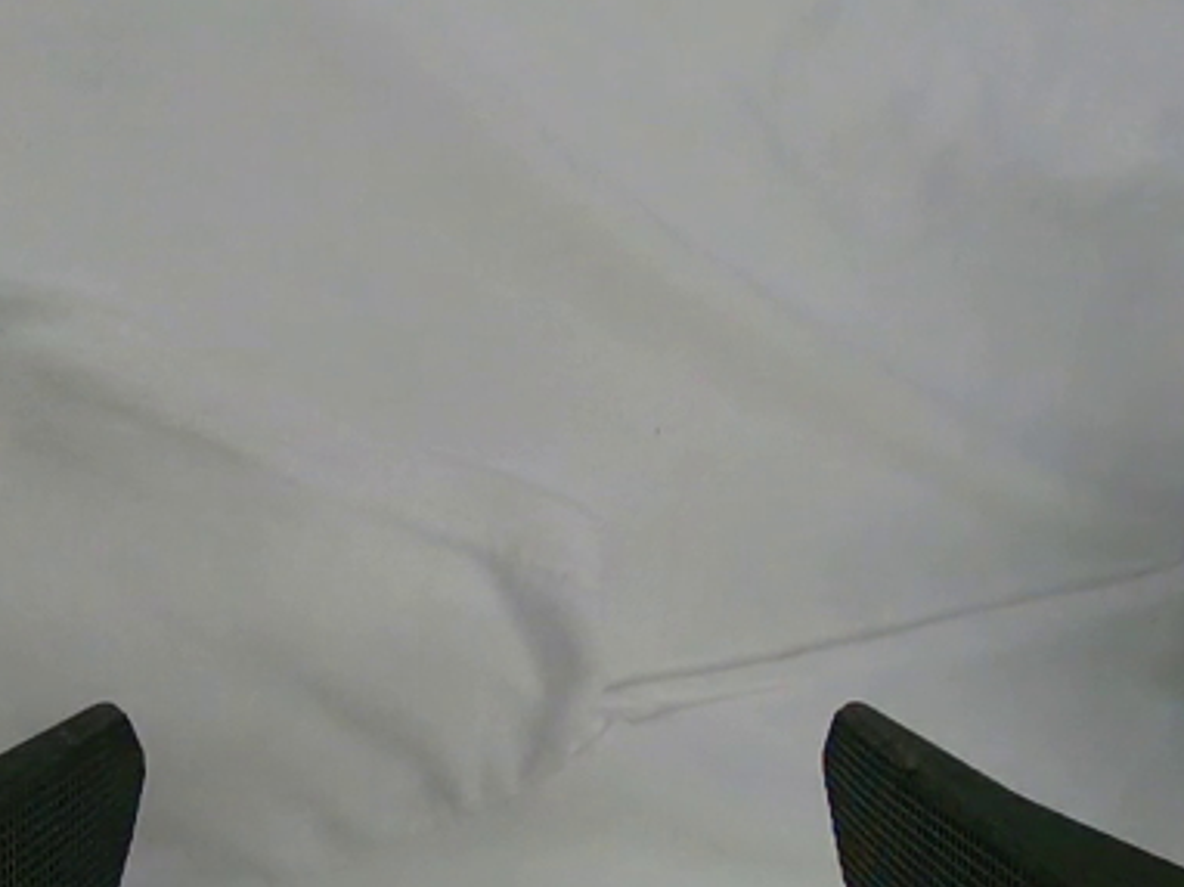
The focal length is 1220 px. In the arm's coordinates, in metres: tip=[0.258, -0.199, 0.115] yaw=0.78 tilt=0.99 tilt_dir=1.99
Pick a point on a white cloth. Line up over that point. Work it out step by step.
White cloth: pixel (457, 293)
Where the gripper would land: (249, 691)
Error right in the image ≈ 0.044 m
Error up in the image ≈ 0.083 m
Image right, in the arm's axes = (cos(yaw), sin(yaw)) = (cos(0.78), sin(0.78)) = (0.711, 0.703)
Image up, in the arm's axes = (-sin(yaw), cos(yaw)) = (-0.703, 0.711)
Move = error right * image right + error up * image up = 0.044 * (0.711, 0.703) + 0.083 * (-0.703, 0.711) = (-0.027, 0.090) m
Target = tip + move = (0.258, -0.199) + (-0.027, 0.090) = (0.231, -0.109) m
Distance to move = sqrt((-0.027)^2 + 0.090^2) = 0.094 m
Already lined up (within 0.02 m)? 0.094 >= 0.02, so no
